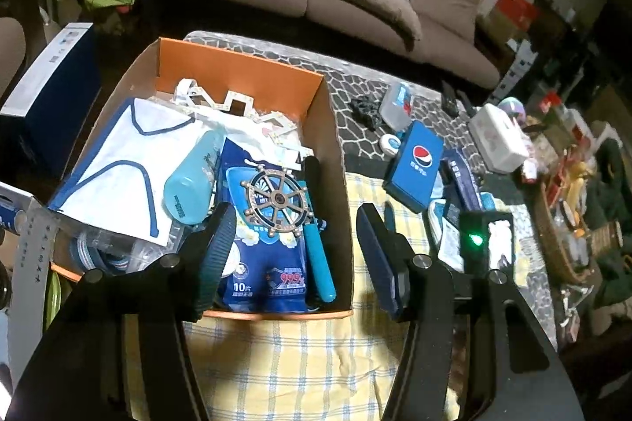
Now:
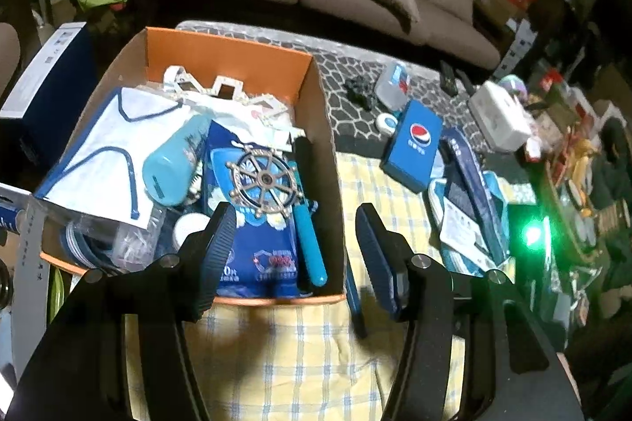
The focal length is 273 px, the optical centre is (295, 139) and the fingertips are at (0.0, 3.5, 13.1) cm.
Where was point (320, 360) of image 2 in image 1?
[322, 372]
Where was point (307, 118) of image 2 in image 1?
[316, 137]
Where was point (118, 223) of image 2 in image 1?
[135, 239]
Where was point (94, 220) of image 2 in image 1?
[113, 236]
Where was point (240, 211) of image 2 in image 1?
[254, 229]
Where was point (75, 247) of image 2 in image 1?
[87, 259]
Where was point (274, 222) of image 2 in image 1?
[286, 241]
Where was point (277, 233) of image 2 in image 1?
[289, 251]
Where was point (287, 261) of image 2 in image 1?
[297, 278]
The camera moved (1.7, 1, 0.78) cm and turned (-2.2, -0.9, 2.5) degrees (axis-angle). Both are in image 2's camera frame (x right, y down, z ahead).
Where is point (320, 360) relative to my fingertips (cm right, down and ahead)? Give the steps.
Match in image 1: (322, 372)
Lens distortion: too large to triangulate
Estimated depth ≈ 20.4 cm
Right of the camera ≈ 2.5 cm
Down from the camera ≈ 22.1 cm
Offset = (right, down, depth) - fingertips = (2.5, 22.1, 20.4) - (0.0, 3.5, 13.1) = (2.5, 18.6, 7.3) cm
Between the fingers? no
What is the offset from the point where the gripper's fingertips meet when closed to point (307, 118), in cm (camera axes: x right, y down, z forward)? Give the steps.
Match in image 1: (316, 137)
Lens distortion: small
Without the rotation = (316, 137) rotated by (2.2, 0.9, -2.5) degrees = (320, 125)
Shift in x = 320 - 307 = 13 px
Pixels from centre = 320 - 295 = 25 px
Depth = (focal length · move right - pixels from centre · move ahead) / shift = (273 · 1.7 - 25 · 0.78) / 13 = (464.1 - 19.5) / 13 = 444.6 / 13 = 34.2 cm
Right of the camera = (x - centre x) · depth / focal length = (307 - 295) · 34.2 / 273 = 1.5 cm
Down from the camera = (y - centre y) · depth / focal length = (118 - 139) · 34.2 / 273 = -2.6 cm
Offset = (right, down, depth) - fingertips = (1.5, -2.6, 34.2) - (0.0, 3.5, 13.1) = (1.5, -6.1, 21.1) cm
Between the fingers? no
